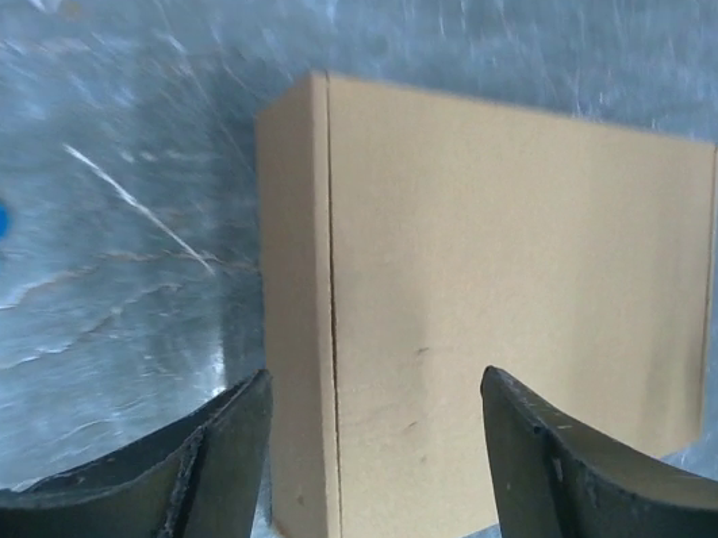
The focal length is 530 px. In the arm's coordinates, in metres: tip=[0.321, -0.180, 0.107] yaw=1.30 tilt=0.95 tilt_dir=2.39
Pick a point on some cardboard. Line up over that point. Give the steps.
Cardboard: at (450, 237)
Going straight down, the gripper lands at: (305, 360)
Offset right in the image ≈ 0.057 m
Offset up in the image ≈ 0.045 m
Image right, in the arm's axes = (cos(yaw), sin(yaw)) = (cos(1.30), sin(1.30)) = (0.267, 0.964)
Image up, in the arm's axes = (-sin(yaw), cos(yaw)) = (-0.964, 0.267)
Move = offset right * image right + offset up * image up = 0.057 * (0.267, 0.964) + 0.045 * (-0.964, 0.267) = (-0.028, 0.067) m
Target = tip + move = (0.321, -0.180) + (-0.028, 0.067) = (0.293, -0.113) m
Distance to move = sqrt((-0.028)^2 + 0.067^2) = 0.073 m
Lined up already (within 0.02 m)? 0.073 >= 0.02, so no
